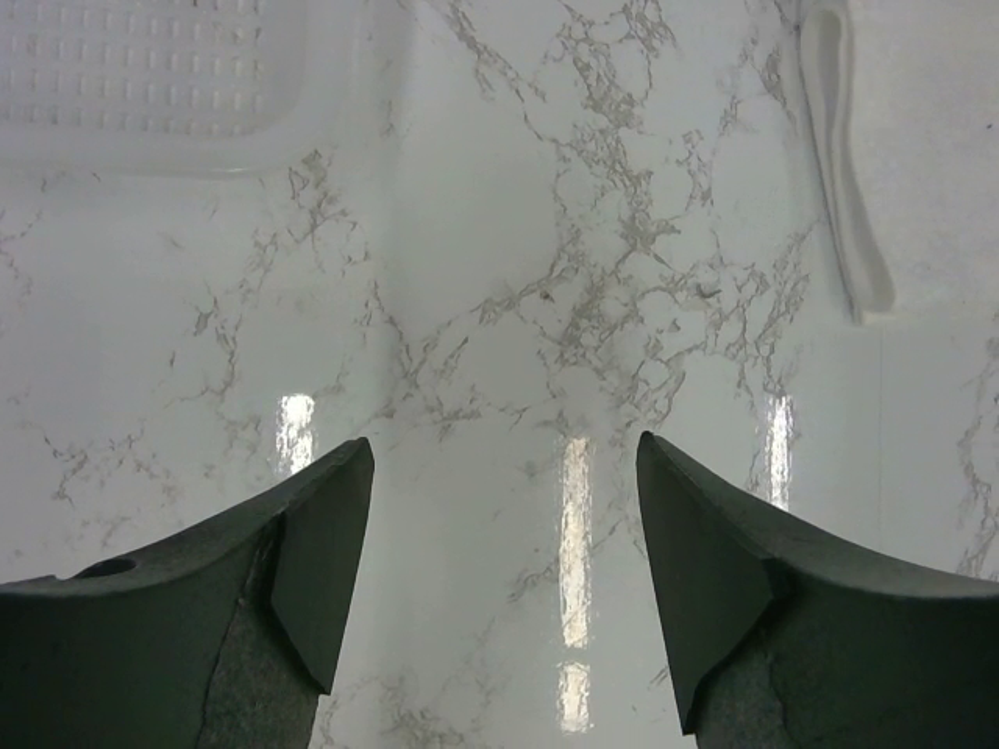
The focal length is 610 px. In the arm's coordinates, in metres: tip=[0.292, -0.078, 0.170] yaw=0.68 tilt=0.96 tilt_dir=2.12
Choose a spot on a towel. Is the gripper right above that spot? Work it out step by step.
Towel: pixel (899, 74)
Going straight down, the gripper lands at: (447, 435)
Gap right in the image: about 0.266 m
Gap up in the image: about 0.212 m
Image right, in the arm's axes = (cos(yaw), sin(yaw)) = (cos(0.68), sin(0.68)) = (0.778, 0.629)
Image up, in the arm's axes = (-sin(yaw), cos(yaw)) = (-0.629, 0.778)
Move = gap right * image right + gap up * image up = 0.266 * (0.778, 0.629) + 0.212 * (-0.629, 0.778) = (0.074, 0.332) m
New position = tip + move = (0.292, -0.078) + (0.074, 0.332) = (0.366, 0.254) m
Distance to move = sqrt(0.074^2 + 0.332^2) = 0.340 m
Lined up (within 0.02 m)? 0.340 >= 0.02, so no
